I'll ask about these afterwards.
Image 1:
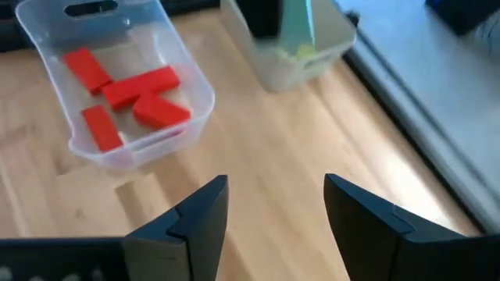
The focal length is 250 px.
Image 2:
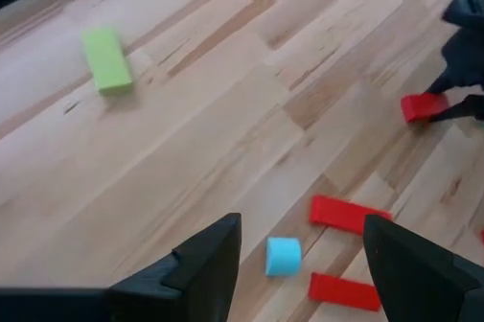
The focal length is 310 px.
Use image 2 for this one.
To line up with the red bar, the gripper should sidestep right.
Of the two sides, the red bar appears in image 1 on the left.
